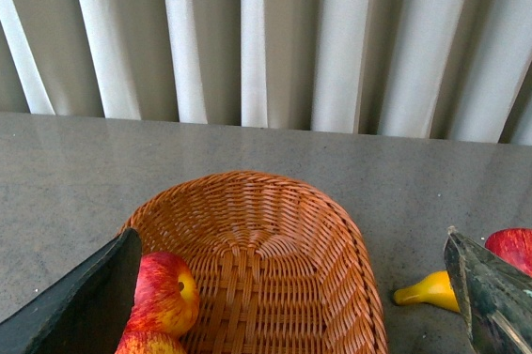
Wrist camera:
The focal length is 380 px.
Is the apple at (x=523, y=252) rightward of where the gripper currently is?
yes
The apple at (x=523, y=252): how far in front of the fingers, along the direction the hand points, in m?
0.183
